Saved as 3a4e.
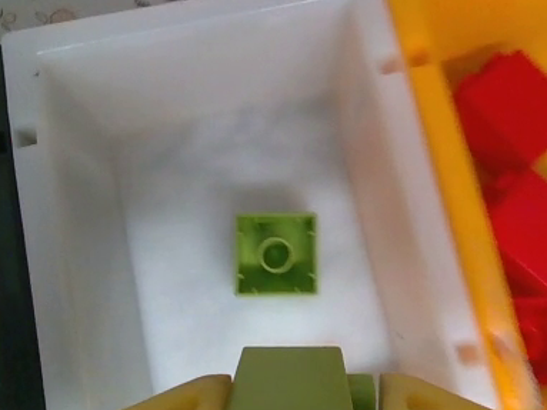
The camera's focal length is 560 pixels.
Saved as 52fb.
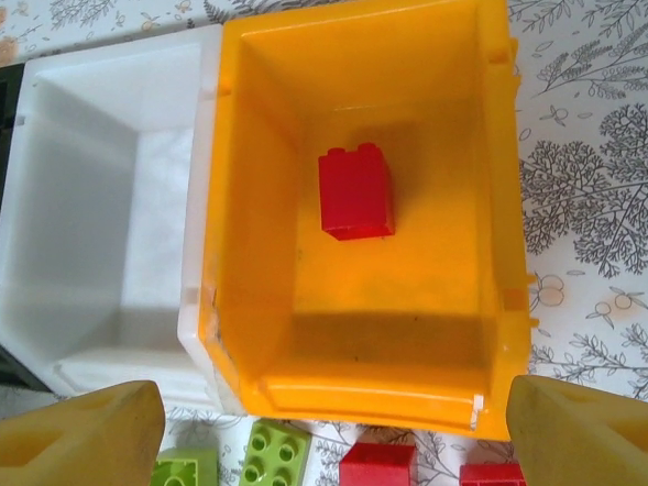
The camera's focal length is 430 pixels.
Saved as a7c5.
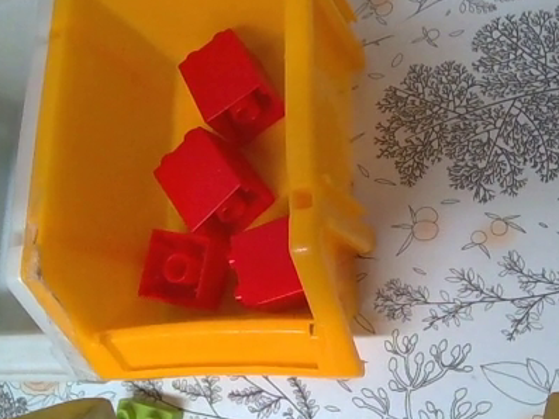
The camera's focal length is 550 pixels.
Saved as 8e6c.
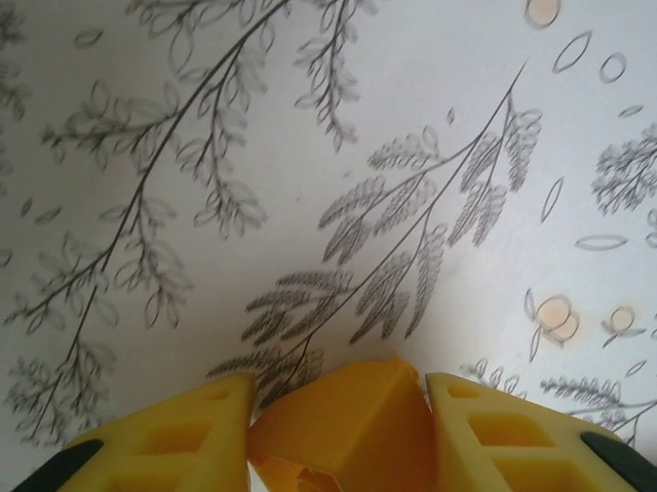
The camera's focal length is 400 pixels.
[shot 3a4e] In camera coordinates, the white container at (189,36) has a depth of 7.0 inches.
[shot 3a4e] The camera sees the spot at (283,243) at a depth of 8.4 inches.
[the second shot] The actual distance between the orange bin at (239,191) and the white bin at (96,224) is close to 5.0 inches.
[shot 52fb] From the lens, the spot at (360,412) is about 7.5 inches away.
